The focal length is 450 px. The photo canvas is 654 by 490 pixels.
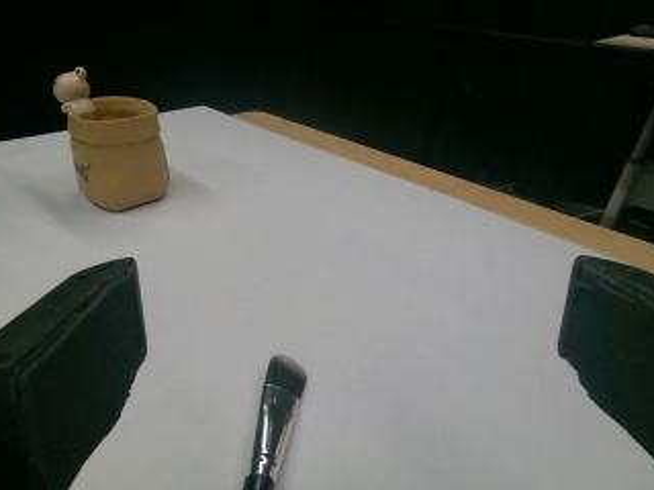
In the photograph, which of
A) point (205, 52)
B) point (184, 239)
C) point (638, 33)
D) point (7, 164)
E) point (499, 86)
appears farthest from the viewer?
point (499, 86)

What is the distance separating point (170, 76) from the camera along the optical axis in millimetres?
1048

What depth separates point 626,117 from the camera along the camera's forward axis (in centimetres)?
172.4

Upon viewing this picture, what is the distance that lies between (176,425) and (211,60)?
1122 millimetres

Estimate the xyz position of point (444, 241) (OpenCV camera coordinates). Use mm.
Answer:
(94, -2, 361)

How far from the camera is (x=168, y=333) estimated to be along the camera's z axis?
250 millimetres

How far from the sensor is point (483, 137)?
1.859 meters

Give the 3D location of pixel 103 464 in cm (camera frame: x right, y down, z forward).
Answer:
(-9.4, 9.2, 18.2)

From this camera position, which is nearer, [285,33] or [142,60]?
[142,60]

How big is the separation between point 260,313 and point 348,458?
106mm

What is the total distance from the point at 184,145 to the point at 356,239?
0.897ft

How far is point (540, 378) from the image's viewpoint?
241 mm

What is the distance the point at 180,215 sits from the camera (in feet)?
1.215

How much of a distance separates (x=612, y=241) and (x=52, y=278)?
0.464 meters

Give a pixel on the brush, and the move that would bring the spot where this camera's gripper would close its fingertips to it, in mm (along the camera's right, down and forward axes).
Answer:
[276,419], offset (-27, 72, 87)

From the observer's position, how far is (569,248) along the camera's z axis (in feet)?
1.198

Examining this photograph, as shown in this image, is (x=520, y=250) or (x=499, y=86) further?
(x=499, y=86)

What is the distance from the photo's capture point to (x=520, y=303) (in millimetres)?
298
